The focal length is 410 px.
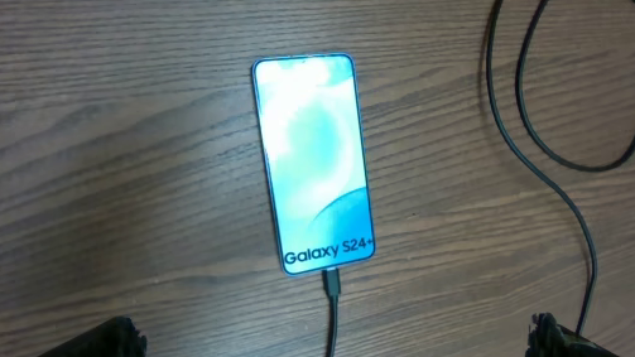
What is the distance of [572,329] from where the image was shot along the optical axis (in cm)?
39.5

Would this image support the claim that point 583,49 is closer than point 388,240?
No

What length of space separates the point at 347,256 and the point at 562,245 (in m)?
0.227

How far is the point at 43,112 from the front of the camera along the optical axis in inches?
10.46

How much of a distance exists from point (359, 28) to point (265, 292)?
213 mm

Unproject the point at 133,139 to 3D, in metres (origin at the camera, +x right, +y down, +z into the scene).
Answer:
(-0.122, -0.026, 0.280)

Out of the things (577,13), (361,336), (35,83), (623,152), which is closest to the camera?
(35,83)

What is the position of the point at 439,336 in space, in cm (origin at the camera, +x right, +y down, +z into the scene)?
(10.9, 14.0, 35.2)

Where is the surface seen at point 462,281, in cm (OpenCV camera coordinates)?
(13.0, 9.3, 35.6)

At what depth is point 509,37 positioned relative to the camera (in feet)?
1.166

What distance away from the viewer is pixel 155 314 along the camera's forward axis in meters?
0.289

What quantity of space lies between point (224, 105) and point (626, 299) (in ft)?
1.487

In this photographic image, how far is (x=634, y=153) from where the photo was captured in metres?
0.405

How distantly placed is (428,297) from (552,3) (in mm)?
288

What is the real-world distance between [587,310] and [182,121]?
0.421 metres

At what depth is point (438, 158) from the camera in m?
0.343

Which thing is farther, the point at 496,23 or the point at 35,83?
the point at 496,23

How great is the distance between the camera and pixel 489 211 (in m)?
0.360

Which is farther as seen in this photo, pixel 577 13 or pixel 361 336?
pixel 577 13

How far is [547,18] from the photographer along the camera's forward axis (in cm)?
36.6

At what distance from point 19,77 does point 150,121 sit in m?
0.077

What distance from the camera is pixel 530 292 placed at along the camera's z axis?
0.378 m

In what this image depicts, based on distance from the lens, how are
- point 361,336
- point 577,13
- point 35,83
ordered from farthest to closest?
point 577,13 > point 361,336 > point 35,83
